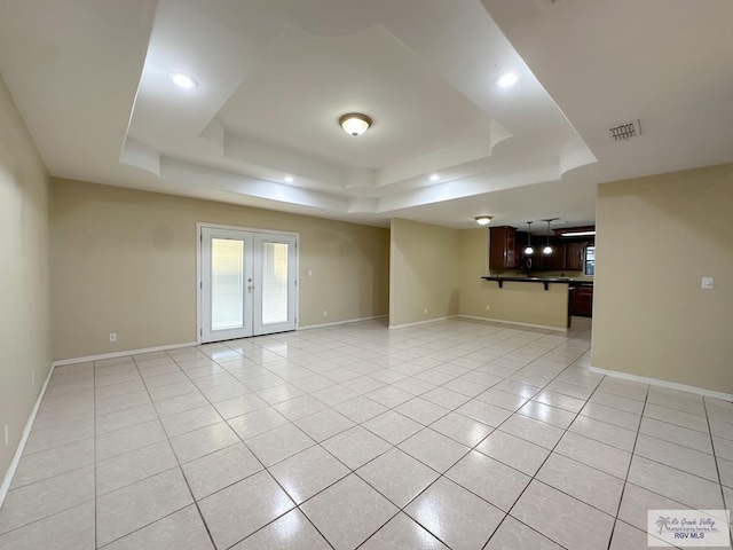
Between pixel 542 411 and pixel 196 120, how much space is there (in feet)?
13.7

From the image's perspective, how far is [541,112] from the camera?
8.34ft

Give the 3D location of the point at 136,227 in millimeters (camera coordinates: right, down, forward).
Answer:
(-3381, -700, 4410)

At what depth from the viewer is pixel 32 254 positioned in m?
2.78

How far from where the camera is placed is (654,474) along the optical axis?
6.38ft

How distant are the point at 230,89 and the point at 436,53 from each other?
1.49 meters

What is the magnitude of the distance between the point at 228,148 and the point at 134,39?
2184 mm

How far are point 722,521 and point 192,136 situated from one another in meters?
4.77

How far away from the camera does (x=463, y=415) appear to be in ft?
8.88

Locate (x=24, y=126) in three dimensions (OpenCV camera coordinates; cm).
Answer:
(-273, -118, 239)

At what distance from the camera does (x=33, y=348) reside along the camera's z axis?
273 cm

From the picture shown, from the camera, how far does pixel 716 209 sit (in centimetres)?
315

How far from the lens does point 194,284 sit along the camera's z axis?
16.3 ft

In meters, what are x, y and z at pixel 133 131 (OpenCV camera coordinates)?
(-2.30, -1.42, 2.96)

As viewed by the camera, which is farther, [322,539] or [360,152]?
[360,152]

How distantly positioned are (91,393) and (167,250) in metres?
2.27

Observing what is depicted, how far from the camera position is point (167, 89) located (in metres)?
2.26

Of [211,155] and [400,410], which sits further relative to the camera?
[211,155]

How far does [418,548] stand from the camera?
1428 mm

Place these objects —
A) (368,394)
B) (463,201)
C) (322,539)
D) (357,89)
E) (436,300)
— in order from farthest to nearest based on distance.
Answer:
(436,300)
(463,201)
(368,394)
(357,89)
(322,539)

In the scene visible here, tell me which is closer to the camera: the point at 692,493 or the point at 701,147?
the point at 692,493

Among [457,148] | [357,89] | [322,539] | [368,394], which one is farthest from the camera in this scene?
[457,148]

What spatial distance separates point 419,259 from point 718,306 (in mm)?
4706
